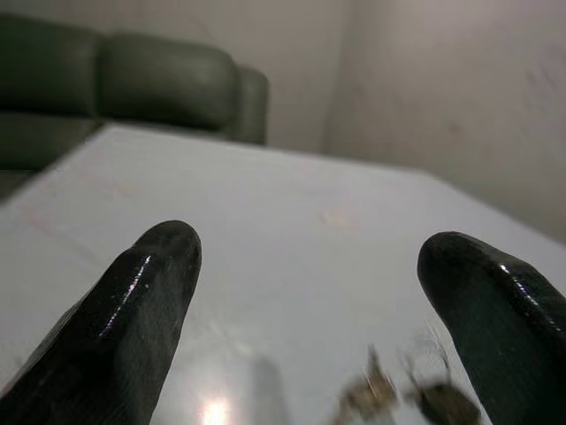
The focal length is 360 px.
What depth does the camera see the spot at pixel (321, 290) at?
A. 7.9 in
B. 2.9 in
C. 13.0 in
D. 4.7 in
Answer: C
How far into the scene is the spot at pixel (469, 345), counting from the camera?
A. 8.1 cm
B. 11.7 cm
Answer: A
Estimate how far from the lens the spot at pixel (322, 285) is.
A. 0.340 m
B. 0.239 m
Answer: A
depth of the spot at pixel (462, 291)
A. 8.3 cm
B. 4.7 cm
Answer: A
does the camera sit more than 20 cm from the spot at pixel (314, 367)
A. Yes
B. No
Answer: A
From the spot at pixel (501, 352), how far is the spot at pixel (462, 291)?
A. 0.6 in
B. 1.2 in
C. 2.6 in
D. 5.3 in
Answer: A
